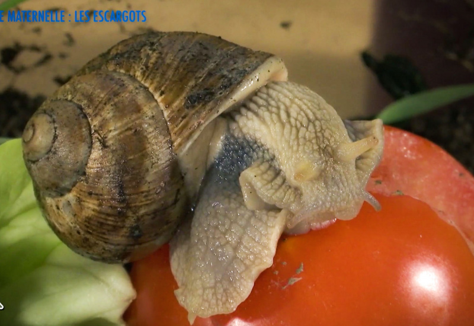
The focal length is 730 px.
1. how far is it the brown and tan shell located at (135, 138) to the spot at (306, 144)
Approximately 0.026 metres
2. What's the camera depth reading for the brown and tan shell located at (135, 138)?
Approximately 0.108 metres
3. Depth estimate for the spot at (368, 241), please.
Approximately 0.113 metres
